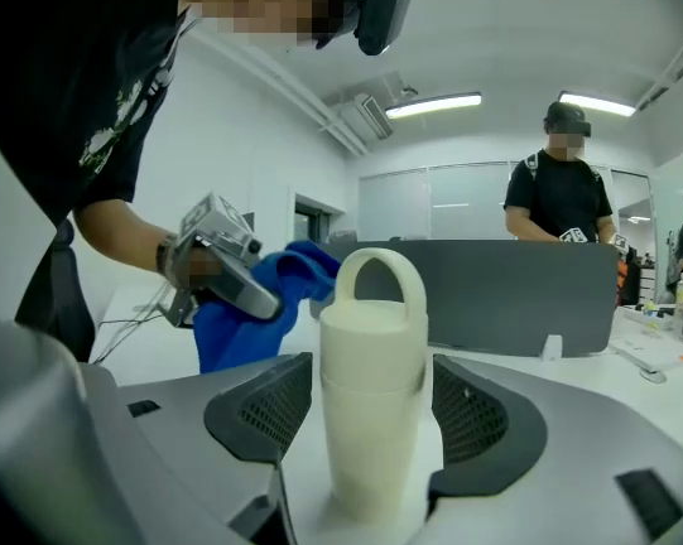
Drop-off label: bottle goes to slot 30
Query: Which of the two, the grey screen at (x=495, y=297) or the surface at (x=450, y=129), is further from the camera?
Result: surface at (x=450, y=129)
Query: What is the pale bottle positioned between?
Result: The bottle is between the two dark, textured pads of the gripper.
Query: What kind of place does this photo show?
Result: A white-walled indoor workspace
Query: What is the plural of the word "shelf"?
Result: The plural of "shelf" is "shelves".
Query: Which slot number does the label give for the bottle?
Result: The label gives slot 30 for the bottle.
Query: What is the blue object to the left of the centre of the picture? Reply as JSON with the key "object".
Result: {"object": "cloth"}
